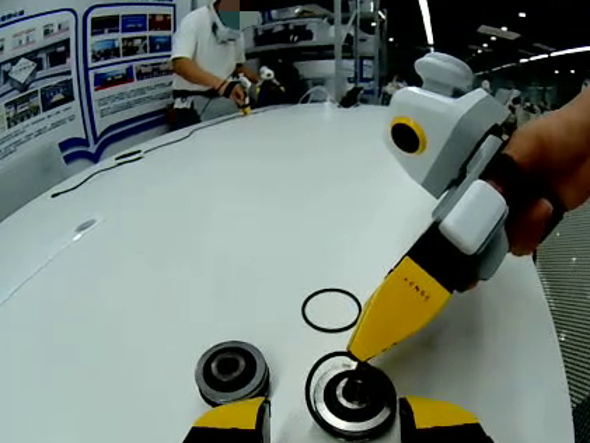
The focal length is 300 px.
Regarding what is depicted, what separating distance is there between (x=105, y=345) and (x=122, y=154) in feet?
2.795

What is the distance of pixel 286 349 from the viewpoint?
17.4 centimetres

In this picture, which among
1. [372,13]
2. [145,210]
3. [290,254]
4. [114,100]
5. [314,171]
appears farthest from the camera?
[372,13]

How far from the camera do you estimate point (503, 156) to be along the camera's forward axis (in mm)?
128

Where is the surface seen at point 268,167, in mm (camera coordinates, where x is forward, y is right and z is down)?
(522, -48, -96)

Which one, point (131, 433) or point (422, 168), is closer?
point (131, 433)

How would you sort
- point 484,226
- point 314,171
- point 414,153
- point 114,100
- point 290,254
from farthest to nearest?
point 114,100 > point 314,171 > point 290,254 > point 414,153 > point 484,226

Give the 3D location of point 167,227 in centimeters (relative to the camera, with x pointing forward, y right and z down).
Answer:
(34.7, -15.9, 0.4)

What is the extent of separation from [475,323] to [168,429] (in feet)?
0.698

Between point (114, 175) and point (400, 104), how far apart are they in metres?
0.720

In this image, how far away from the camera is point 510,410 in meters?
0.108

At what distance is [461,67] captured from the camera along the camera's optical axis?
0.150 metres

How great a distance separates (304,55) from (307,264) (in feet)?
9.285

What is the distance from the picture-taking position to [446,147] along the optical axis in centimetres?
15.5

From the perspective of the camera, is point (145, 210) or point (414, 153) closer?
point (414, 153)

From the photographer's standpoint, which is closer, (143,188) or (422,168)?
(422,168)

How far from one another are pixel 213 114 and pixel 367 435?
1.633 metres

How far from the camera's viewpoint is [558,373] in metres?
0.117

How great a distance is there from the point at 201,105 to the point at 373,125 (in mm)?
995

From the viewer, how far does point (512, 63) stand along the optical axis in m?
4.180

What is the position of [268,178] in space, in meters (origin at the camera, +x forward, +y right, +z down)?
(0.466, -0.042, -0.068)

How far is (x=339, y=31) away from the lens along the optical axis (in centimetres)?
194.6

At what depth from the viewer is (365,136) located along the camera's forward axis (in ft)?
2.397
